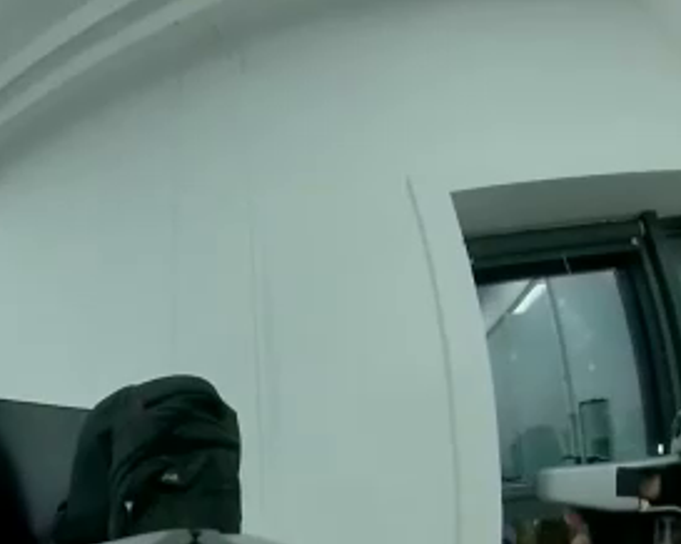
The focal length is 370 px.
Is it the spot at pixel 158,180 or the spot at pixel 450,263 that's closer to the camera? Comparing how far the spot at pixel 158,180 and the spot at pixel 450,263 are from the camera, the nearer is the spot at pixel 450,263.
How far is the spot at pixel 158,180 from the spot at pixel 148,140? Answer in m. The straight-line distance between the spot at pixel 158,180 and the spot at pixel 148,140 is 0.3 metres.
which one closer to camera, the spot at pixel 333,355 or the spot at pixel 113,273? From the camera's viewpoint, the closer of the spot at pixel 333,355 and the spot at pixel 113,273 is the spot at pixel 333,355.
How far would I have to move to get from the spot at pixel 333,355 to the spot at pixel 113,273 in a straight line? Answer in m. Measured point to point, the spot at pixel 333,355 and the spot at pixel 113,273 are 0.9 metres apart.
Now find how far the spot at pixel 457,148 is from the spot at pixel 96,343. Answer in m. The distance from the spot at pixel 96,343 to the spot at pixel 457,148 is 1.4 metres.
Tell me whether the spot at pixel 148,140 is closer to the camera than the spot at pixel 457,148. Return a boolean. False
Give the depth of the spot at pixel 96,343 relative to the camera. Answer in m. The distance between the lens and the spot at pixel 96,343 is 1.1 metres.
